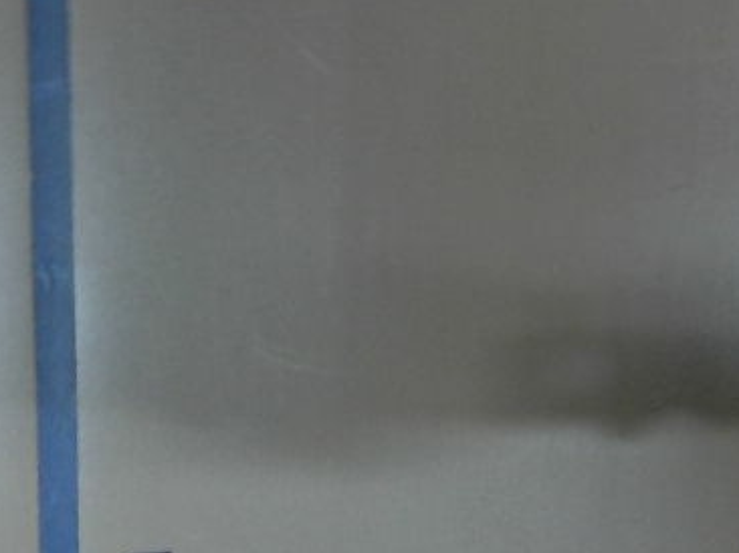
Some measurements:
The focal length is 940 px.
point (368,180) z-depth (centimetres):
20.8
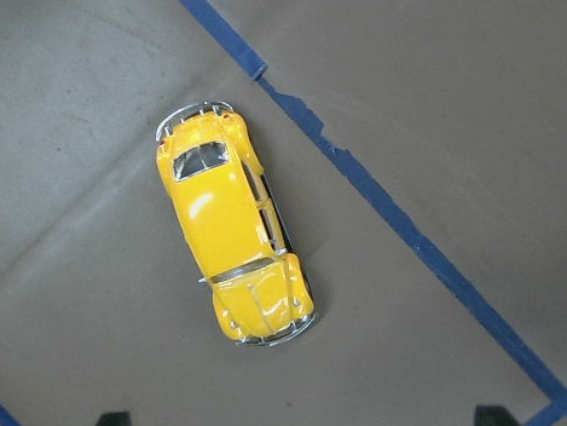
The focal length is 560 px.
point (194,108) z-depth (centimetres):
28.7
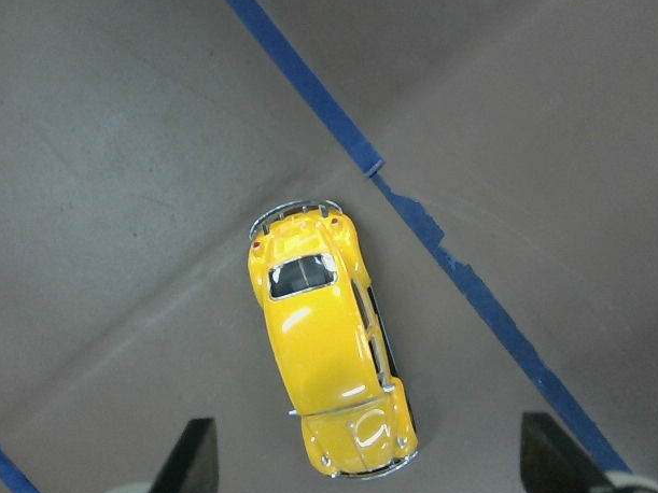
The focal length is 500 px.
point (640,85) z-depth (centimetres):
20.3
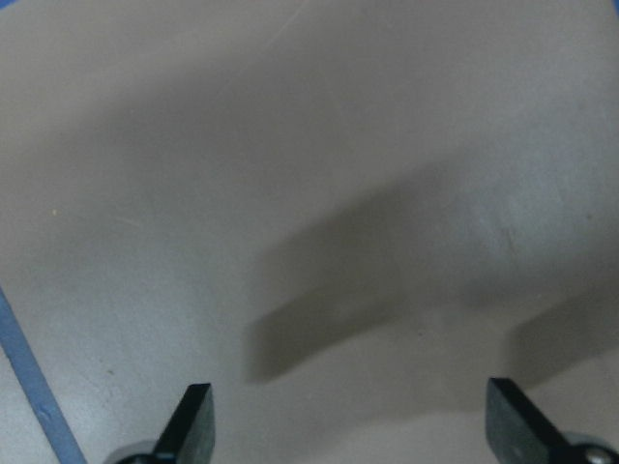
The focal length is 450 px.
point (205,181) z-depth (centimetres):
15.6
